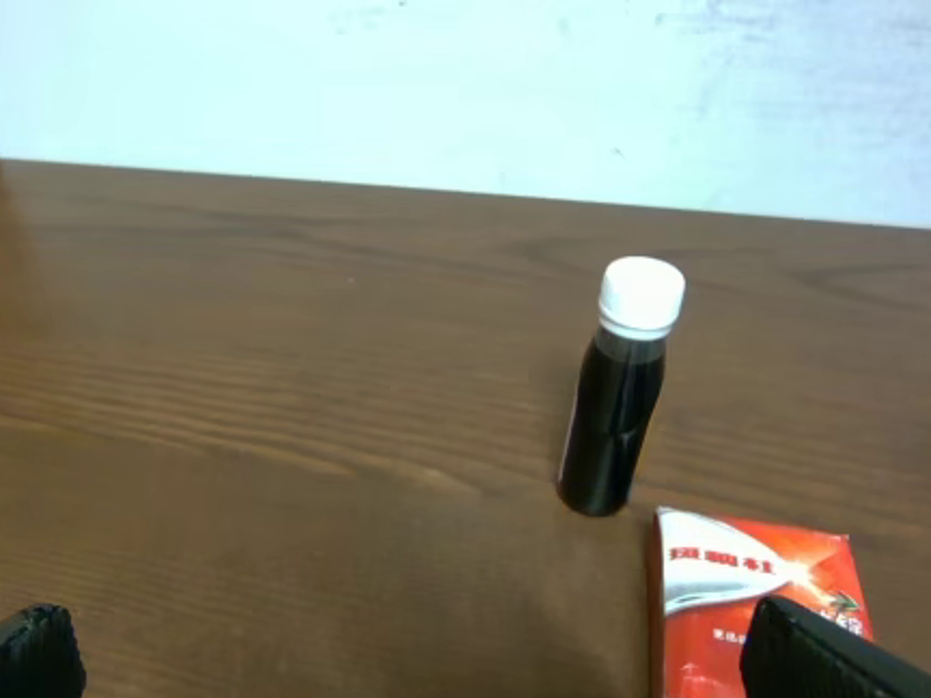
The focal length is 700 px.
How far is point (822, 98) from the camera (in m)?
0.498
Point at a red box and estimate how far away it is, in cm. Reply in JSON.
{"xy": [723, 559], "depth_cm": 25.8}
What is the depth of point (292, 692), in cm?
25.3
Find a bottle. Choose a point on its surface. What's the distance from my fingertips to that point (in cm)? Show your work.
Where the fingertips would meet: pixel (388, 637), depth ≈ 9.5 cm
Bottle: pixel (641, 283), depth ≈ 25.3 cm
Forward = object depth − fingertip depth = 25.3 − 9.5 = 15.8 cm
Right of the fingertips ≈ 9.0 cm
Down from the fingertips ≈ -7.2 cm
Total distance = √(forward² + right² + down²) = √(15.8² + 9.0² + (-7.2)²) = 19.6 cm
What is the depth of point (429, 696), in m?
0.251
